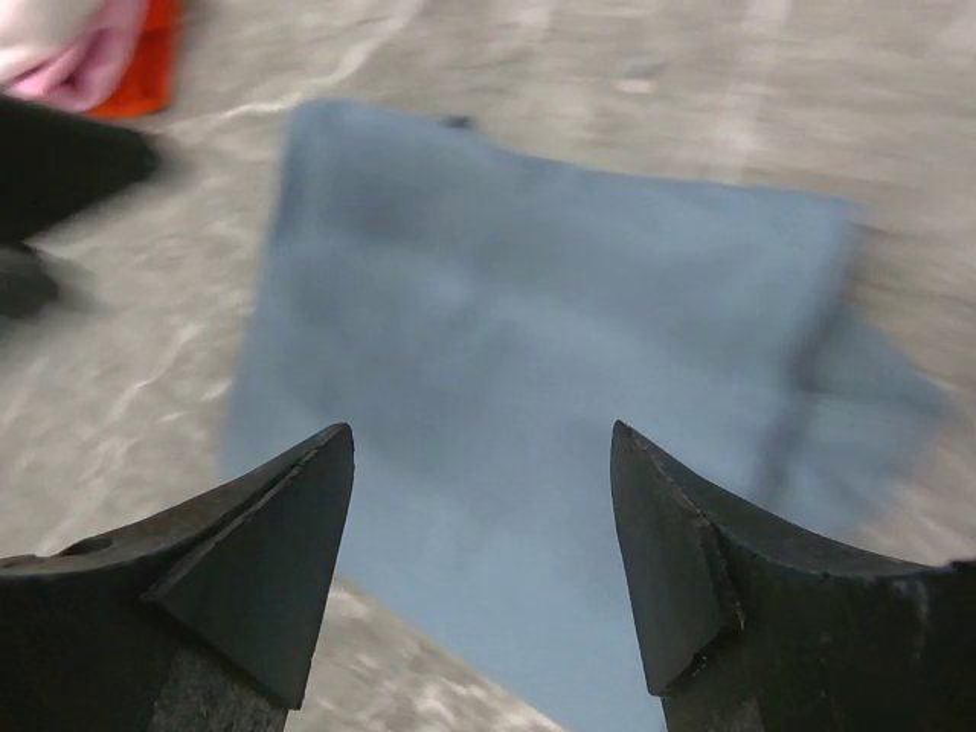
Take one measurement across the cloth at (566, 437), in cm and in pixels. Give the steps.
Physical size ≈ 32.7 cm
Edges: (239, 372), (883, 500)
Size in the image = √((883 − 239)² + (500 − 372)²) = 657 px
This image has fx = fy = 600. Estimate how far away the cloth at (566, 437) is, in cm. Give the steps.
Depth = focal length × physical size / size in the image = 600 × 32.7 / 657 = 29.9 cm
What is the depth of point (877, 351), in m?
0.22
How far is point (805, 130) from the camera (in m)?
0.23
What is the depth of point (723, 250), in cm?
20.8
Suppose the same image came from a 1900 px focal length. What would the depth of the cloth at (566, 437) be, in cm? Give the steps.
Depth = focal length × physical size / size in the image = 1900 × 32.7 / 657 = 94.6 cm
